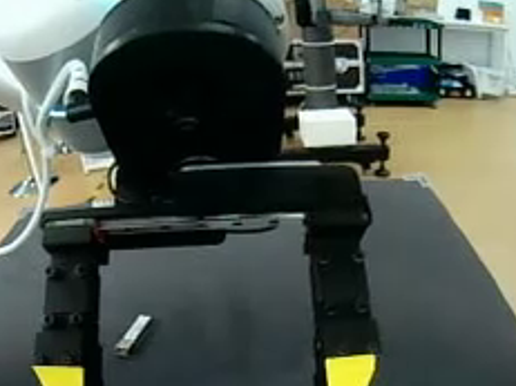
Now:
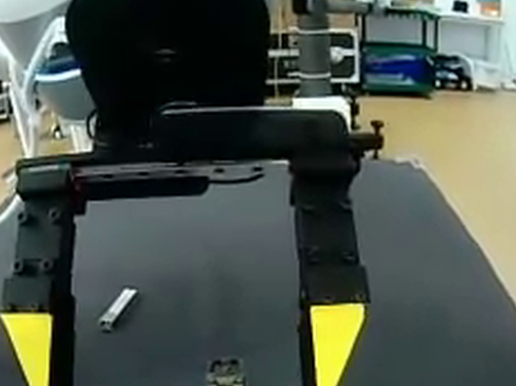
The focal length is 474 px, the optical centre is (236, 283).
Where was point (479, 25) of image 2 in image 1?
[482, 32]
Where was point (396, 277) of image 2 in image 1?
[403, 299]
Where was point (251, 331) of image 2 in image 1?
[264, 354]
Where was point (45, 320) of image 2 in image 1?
[77, 372]
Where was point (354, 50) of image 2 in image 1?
[358, 60]
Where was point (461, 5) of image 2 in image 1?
[463, 13]
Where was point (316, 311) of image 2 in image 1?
[330, 362]
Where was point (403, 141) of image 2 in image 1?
[409, 152]
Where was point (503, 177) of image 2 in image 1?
[509, 185]
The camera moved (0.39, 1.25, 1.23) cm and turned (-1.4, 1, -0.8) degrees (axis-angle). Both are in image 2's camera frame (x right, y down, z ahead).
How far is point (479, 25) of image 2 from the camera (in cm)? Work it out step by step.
In image 1: (482, 32)
Lens distortion: too large to triangulate
Depth by eye: about 350.2 cm
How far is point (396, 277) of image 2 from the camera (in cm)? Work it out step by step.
In image 1: (403, 299)
Lens distortion: too large to triangulate
Depth by eye: about 46.5 cm
